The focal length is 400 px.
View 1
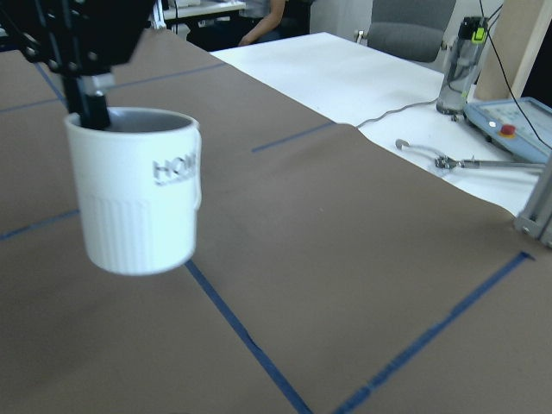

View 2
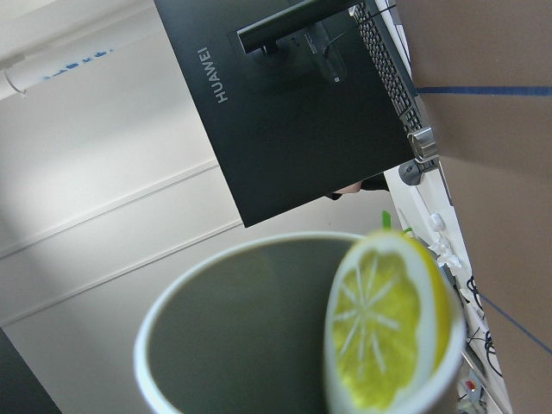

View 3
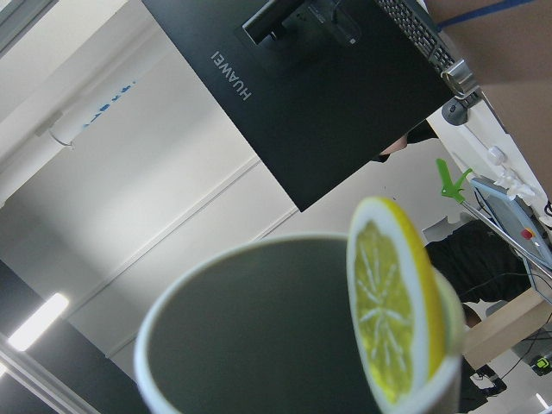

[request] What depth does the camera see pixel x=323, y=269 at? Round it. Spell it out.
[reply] fifteen centimetres
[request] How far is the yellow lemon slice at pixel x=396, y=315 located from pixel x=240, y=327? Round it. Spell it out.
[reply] five centimetres
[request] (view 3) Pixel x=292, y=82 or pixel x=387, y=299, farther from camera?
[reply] pixel x=292, y=82
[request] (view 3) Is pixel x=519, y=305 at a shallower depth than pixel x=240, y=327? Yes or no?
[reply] no
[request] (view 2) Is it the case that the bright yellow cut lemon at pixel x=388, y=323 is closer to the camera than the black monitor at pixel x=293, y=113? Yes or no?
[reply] yes
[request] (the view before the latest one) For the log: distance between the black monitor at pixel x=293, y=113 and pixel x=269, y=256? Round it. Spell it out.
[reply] fifty-eight centimetres
